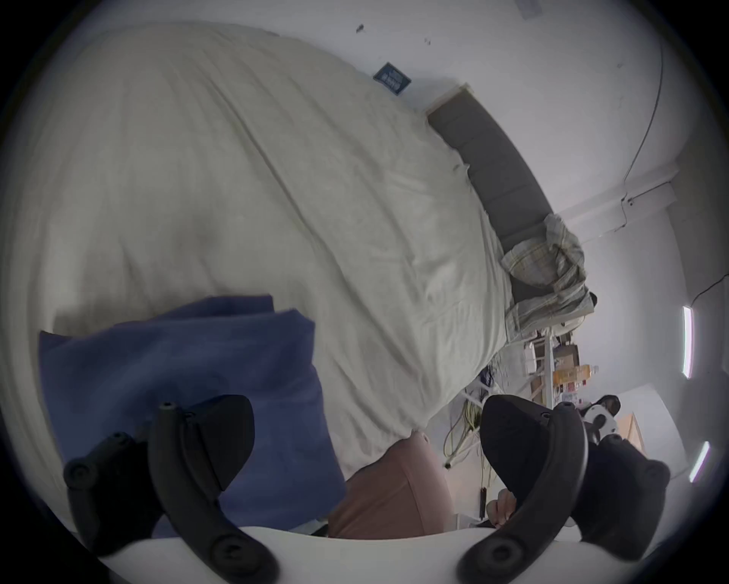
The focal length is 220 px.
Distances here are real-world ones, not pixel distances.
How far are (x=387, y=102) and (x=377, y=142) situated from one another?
1.339 ft

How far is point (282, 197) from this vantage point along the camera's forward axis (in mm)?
204

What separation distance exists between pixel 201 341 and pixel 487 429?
0.512ft

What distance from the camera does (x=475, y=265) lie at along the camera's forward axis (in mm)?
574

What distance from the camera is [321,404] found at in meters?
0.182

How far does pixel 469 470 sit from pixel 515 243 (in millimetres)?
1540

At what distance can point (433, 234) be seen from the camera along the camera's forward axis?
431 millimetres

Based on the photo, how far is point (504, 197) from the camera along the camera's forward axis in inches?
26.49

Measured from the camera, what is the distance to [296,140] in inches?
9.20

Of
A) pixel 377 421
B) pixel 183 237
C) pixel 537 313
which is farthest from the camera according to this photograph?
pixel 537 313

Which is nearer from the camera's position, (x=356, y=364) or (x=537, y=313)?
(x=356, y=364)

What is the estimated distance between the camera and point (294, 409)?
162 mm

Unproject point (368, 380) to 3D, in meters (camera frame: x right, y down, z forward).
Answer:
(0.004, 0.098, 0.230)

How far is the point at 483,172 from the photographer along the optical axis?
0.715 metres

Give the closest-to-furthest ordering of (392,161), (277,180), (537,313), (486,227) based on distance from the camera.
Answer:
1. (277,180)
2. (392,161)
3. (537,313)
4. (486,227)

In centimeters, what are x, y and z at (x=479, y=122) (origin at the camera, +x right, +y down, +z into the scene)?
(51.9, -76.9, 69.0)

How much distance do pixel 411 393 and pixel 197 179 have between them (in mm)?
353

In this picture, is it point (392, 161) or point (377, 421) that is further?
point (392, 161)

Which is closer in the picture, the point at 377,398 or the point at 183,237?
the point at 183,237

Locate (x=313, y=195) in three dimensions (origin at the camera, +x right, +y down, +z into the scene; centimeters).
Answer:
(-6.1, -11.5, 23.3)

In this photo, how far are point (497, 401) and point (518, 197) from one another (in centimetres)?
87.3

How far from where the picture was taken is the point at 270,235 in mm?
187

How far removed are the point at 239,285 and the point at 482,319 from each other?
0.547m
